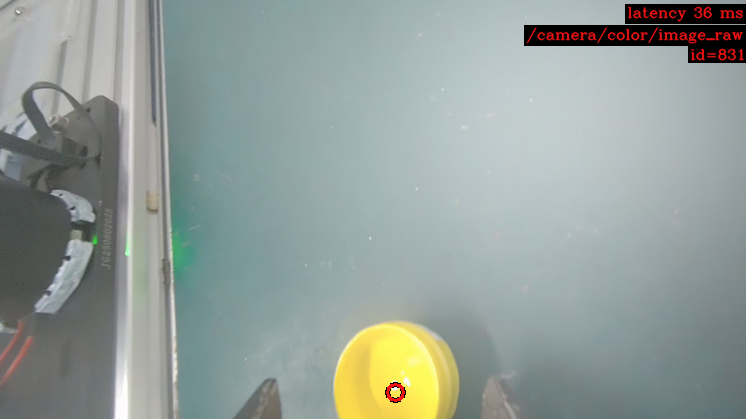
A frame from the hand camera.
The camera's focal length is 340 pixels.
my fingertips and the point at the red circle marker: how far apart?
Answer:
Measured at the fingertips, my distance to the point at the red circle marker is 0.6 cm.
